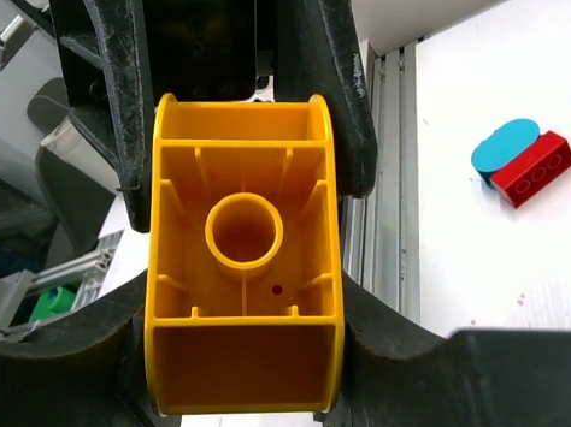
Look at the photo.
Query: How far are the spot at pixel (190, 59) and the spot at pixel (312, 175) from each other? In inches, please.
Result: 3.1 inches
Query: How far are the spot at pixel (446, 58) and the spot at pixel (257, 225) from each other? In inches, please.
Result: 22.2 inches
Query: How far are the spot at pixel (327, 84) and the spot at pixel (9, 208) from each other? In inches, please.
Result: 114.5 inches
Query: Could you estimate how far the spot at pixel (312, 175) is from the camera? In inches, please.
Result: 3.7 inches
Query: Find the difference in distance from the camera, the spot at pixel (9, 208) versus the spot at pixel (446, 58). In inches, please.
Result: 78.0 inches
